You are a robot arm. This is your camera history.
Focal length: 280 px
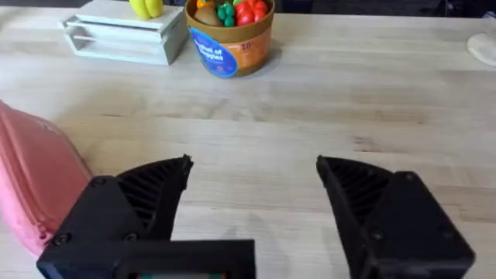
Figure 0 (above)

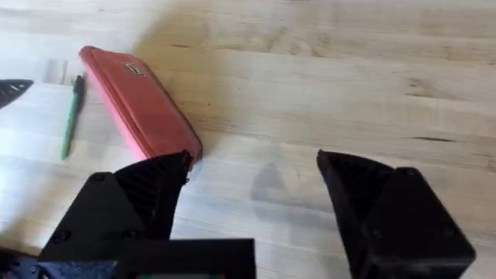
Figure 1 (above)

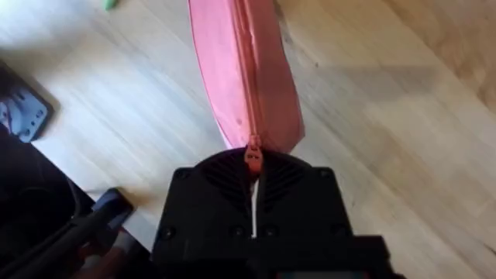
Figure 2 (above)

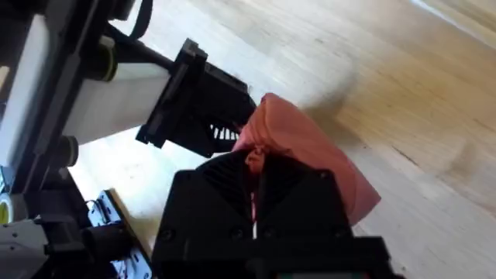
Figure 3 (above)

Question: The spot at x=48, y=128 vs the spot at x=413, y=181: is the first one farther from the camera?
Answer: No.

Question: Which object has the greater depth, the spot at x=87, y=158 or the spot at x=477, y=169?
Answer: The spot at x=87, y=158.

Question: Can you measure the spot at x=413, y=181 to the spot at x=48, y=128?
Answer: 31.8 cm.

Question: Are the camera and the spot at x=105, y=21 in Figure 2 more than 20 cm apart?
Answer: Yes.

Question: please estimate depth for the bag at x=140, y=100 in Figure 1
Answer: 39.4 cm.

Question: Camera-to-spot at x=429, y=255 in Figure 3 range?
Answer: 28.0 cm.

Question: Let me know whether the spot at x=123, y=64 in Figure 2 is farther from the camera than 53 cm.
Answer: No.

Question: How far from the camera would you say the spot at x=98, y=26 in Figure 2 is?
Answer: 36.5 cm.

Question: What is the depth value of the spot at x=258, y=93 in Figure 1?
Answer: 44.2 cm.

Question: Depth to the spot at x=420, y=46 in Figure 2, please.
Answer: 31.7 cm.

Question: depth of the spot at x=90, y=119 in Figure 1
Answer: 48.5 cm.

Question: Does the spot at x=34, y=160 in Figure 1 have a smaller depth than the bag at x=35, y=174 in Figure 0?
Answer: No.

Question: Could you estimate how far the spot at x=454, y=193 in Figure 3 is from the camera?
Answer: 27.5 cm.

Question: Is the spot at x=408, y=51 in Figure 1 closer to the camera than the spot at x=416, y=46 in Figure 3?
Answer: No.

